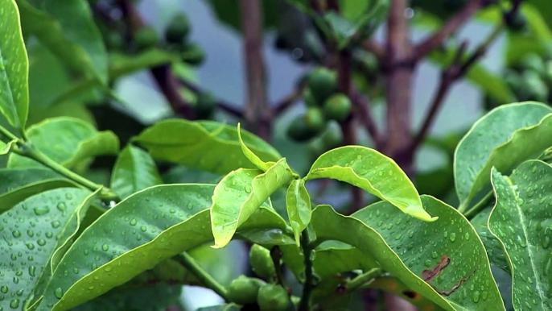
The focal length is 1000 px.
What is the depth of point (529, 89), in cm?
63.2
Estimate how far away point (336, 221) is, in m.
0.329
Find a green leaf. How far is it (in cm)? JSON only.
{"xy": [203, 145], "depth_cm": 41.8}
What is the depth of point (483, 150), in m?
0.385
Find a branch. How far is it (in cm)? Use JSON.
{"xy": [450, 81], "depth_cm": 56.8}
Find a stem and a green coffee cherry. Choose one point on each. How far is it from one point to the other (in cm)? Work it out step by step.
Stem: pixel (55, 167), depth ~ 38.4 cm
Green coffee cherry: pixel (245, 290), depth ~ 36.8 cm
Gap across the image ~ 8.6 cm
Depth gap = 38.4 - 36.8 = 1.6 cm
Total distance = sqrt(gap across the image**2 + depth gap**2) = sqrt(8.6**2 + 1.6**2) = 8.7 cm
